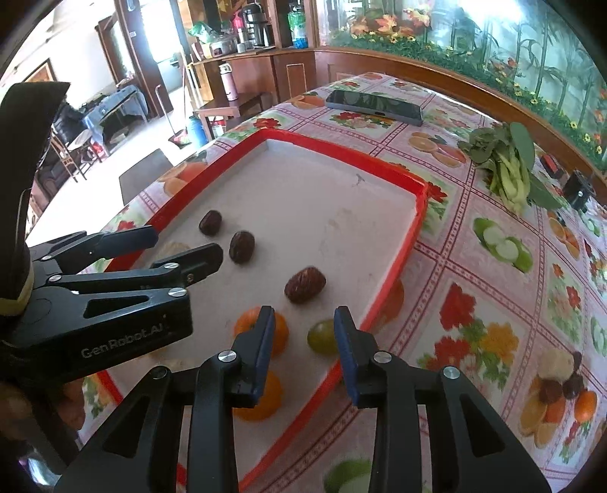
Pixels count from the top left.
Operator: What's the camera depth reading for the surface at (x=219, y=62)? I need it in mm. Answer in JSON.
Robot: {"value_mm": 1312}
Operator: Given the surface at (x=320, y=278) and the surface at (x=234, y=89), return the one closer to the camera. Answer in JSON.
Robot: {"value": "surface at (x=320, y=278)"}
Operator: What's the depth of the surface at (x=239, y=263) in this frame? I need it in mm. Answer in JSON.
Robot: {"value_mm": 181}
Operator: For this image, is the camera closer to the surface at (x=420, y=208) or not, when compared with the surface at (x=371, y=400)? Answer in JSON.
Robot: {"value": false}
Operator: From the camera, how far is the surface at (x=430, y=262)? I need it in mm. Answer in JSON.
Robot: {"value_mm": 173}
